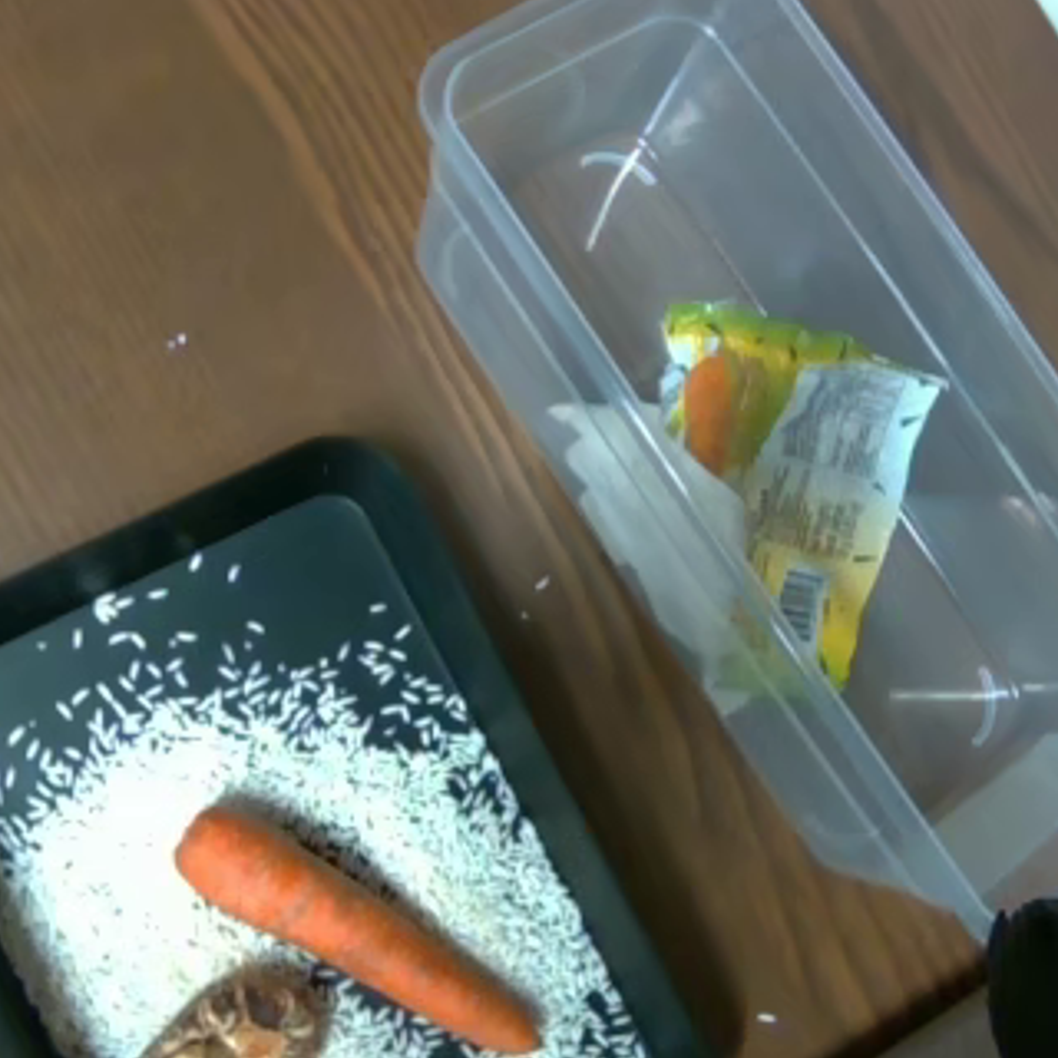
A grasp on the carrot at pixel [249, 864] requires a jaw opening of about 0.025 meters.
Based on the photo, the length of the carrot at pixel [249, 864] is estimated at 0.129 meters.
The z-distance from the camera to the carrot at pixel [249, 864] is 0.332 meters.
